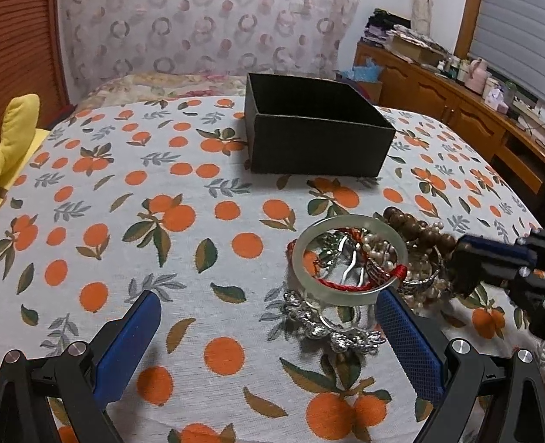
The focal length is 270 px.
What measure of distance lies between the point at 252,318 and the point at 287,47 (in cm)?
221.1

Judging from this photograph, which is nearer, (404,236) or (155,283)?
(155,283)

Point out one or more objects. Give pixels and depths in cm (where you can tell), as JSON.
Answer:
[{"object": "silver chain", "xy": [331, 331]}, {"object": "open black box", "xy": [315, 138], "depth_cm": 21.3}, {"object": "brown wooden bead bracelet", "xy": [418, 227]}, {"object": "pale jade bangle", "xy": [350, 255]}]

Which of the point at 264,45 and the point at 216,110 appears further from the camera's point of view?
the point at 264,45

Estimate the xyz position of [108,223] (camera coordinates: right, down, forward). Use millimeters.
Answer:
(-123, 2, 174)

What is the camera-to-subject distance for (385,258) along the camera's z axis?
0.159 m

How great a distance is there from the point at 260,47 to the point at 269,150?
6.681 ft

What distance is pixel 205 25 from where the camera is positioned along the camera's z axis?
1.542 meters

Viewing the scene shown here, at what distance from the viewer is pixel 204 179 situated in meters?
0.222

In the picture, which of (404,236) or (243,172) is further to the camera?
(243,172)

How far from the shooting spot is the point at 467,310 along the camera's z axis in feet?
0.515

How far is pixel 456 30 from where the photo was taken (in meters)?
1.258

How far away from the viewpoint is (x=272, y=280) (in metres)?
0.163

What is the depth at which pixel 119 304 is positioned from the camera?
13.5cm

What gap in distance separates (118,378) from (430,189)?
1.023 feet

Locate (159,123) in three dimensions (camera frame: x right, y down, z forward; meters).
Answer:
(-0.135, -0.118, 0.287)

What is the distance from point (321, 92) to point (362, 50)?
84.62 inches

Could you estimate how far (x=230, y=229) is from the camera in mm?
187
